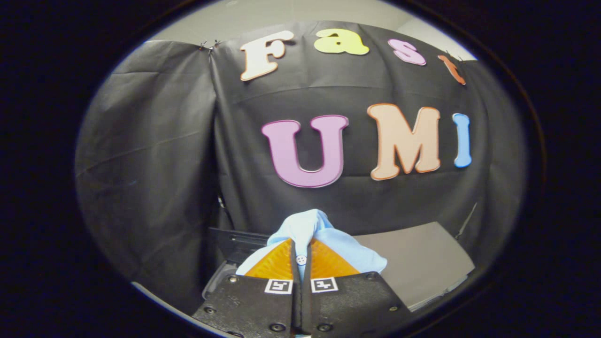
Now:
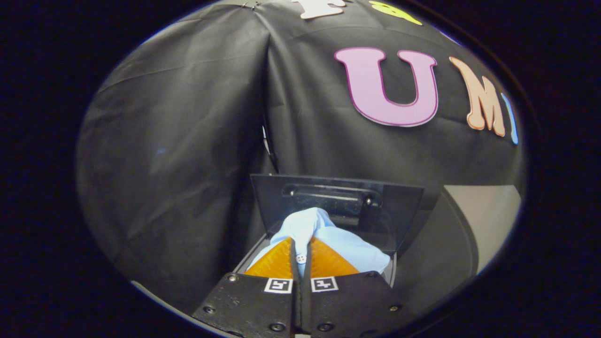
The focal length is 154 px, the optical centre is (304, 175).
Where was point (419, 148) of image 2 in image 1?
[331, 201]
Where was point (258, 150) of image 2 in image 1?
[214, 207]
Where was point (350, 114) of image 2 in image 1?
[275, 180]
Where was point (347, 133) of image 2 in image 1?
[274, 193]
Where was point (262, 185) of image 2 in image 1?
[217, 236]
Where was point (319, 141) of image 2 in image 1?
[256, 199]
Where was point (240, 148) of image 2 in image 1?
[201, 208]
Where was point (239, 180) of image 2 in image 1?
[204, 229]
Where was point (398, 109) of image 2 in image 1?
[309, 175]
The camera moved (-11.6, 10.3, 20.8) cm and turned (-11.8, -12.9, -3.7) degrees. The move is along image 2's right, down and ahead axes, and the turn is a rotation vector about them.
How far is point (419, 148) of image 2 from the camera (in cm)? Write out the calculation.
Match in image 1: (331, 201)
Lens distortion: too large to triangulate
Depth ~ 36.5 cm
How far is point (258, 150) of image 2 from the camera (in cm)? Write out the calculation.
Match in image 1: (214, 207)
Lens distortion: too large to triangulate
Depth ~ 47.8 cm
